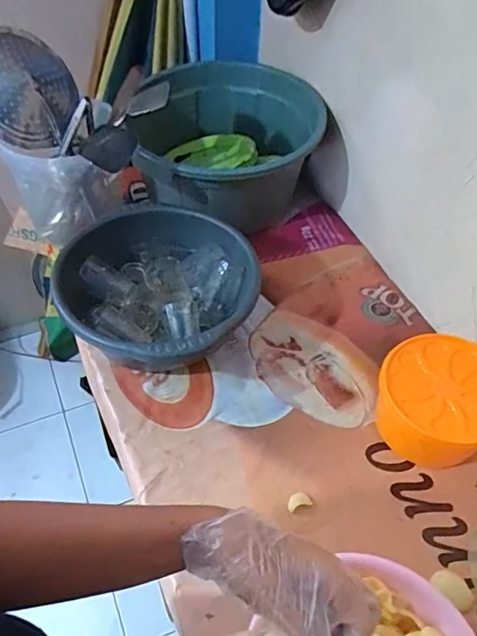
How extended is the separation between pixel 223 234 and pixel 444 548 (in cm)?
65.8

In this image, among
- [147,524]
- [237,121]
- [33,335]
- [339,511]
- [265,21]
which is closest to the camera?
[147,524]

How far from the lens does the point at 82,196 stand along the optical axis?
1.107 metres

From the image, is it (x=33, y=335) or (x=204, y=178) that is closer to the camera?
(x=204, y=178)

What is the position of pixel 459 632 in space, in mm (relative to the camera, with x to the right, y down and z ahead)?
(266, 380, 583)

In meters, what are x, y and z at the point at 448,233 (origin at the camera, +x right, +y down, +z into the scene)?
(0.369, -0.143, 0.938)

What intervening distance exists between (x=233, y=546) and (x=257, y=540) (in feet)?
0.064

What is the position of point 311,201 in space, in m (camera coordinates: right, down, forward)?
(0.176, -0.277, 1.289)

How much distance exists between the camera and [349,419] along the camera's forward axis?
0.867 metres

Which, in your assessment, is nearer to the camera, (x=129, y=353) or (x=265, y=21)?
(x=129, y=353)

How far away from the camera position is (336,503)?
753 mm

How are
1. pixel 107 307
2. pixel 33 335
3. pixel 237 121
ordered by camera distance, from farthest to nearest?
pixel 33 335
pixel 237 121
pixel 107 307

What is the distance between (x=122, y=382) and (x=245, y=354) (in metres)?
0.236

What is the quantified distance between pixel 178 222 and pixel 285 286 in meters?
0.257

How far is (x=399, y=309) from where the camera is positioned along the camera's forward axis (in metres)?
1.050

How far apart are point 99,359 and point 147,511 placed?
21.80 inches

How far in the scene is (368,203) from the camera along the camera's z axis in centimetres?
119.5

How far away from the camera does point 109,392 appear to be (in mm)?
900

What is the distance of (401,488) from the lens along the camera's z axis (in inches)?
30.89

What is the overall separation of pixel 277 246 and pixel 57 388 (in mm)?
1034

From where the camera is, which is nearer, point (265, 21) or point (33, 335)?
point (265, 21)

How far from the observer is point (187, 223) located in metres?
1.026

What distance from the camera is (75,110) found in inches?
40.74
